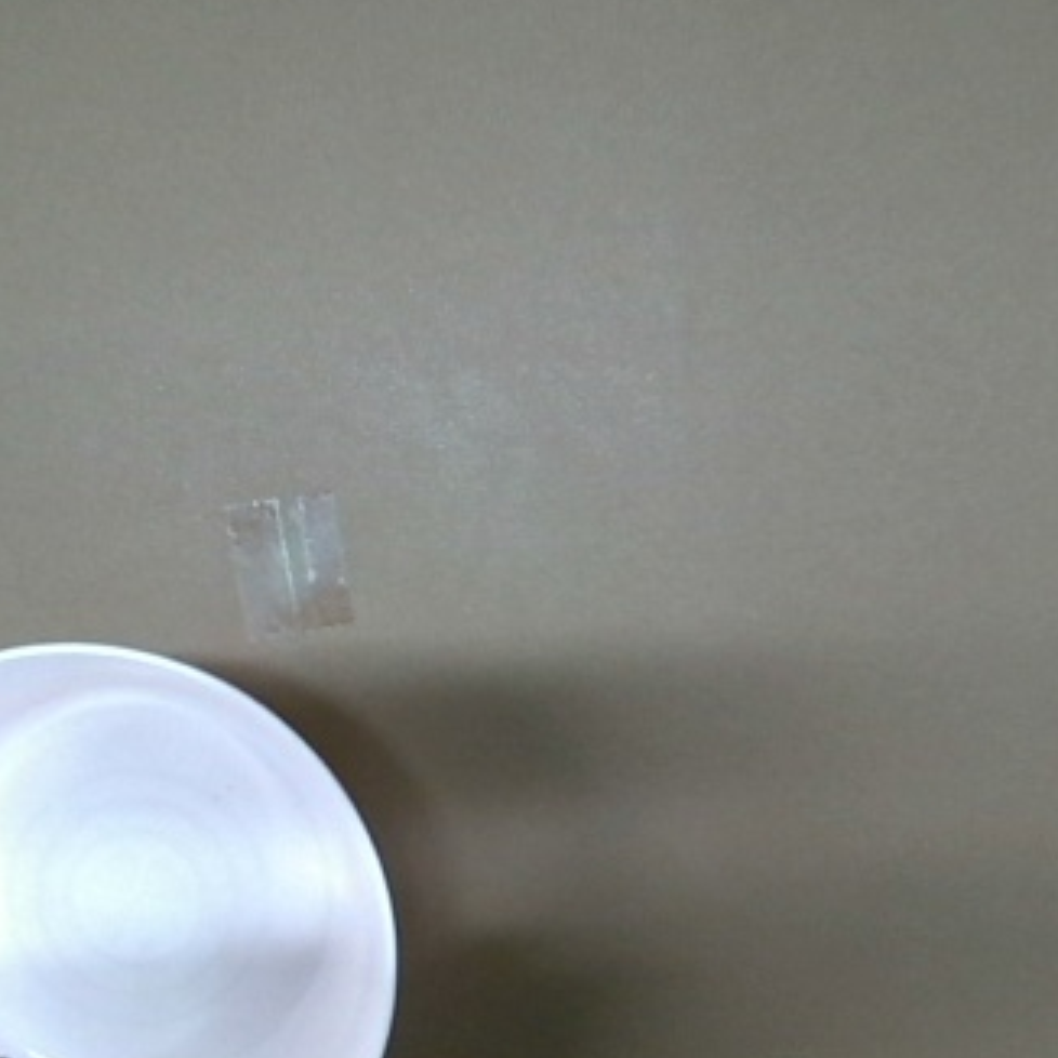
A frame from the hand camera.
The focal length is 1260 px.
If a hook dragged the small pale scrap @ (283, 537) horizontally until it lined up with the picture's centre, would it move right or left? right
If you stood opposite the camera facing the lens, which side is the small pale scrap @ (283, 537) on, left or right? right
